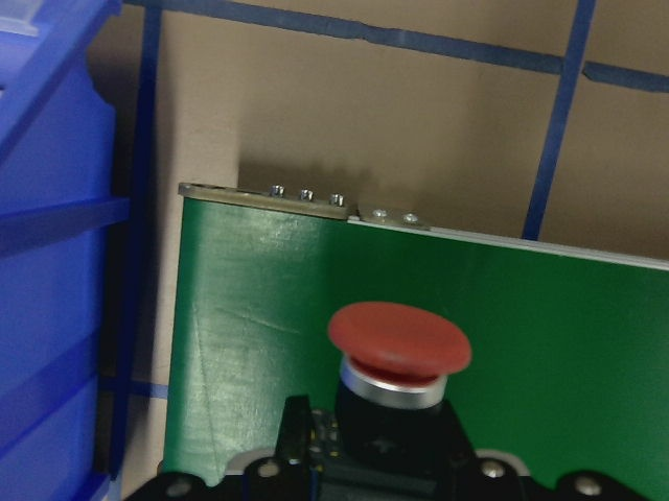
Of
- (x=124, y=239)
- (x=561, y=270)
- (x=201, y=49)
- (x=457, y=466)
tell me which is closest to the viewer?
(x=457, y=466)

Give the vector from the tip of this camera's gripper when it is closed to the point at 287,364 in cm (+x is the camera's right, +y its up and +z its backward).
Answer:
(-3.7, 0.1, -8.2)

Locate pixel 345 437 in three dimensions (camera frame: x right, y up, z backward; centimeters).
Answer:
(0.2, -5.0, -13.1)

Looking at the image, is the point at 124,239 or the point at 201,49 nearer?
the point at 201,49

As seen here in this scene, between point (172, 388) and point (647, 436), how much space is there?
243mm

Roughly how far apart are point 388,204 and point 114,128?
6.52 inches

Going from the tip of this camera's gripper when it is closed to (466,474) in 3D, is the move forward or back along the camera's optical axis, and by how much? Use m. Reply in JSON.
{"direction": "back", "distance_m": 0.049}

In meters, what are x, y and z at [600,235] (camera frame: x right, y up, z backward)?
(0.158, 0.010, -0.291)

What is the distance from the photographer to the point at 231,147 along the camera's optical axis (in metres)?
0.29

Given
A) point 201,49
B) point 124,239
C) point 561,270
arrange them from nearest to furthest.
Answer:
point 561,270 → point 201,49 → point 124,239

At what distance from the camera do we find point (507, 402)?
0.799ft

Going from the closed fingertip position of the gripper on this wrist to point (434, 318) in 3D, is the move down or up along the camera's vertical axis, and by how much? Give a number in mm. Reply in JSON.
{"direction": "up", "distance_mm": 37}

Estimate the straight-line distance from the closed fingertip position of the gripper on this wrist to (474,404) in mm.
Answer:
103

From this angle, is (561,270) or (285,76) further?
(285,76)

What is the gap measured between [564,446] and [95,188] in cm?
28.4

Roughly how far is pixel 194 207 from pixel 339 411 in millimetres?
130

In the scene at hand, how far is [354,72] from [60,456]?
10.99 inches

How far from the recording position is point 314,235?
22.8cm

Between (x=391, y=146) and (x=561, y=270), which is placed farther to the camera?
(x=391, y=146)

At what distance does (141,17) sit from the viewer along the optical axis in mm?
273

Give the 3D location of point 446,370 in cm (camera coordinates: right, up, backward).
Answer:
(2.9, -3.1, -12.9)

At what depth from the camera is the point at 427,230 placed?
0.23 meters

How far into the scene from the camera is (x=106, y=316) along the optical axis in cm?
31.0

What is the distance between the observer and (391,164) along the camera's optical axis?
28.6 centimetres

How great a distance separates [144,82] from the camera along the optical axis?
0.919 ft

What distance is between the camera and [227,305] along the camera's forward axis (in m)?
0.24
